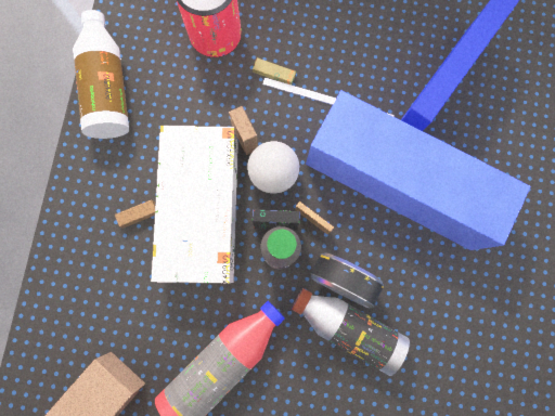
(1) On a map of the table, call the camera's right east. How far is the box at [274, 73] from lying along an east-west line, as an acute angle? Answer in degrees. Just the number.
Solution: 20
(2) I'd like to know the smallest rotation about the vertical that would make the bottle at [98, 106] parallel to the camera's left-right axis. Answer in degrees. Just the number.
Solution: 80
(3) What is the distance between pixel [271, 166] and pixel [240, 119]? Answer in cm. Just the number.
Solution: 7
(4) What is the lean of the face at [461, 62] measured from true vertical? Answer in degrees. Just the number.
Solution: 90
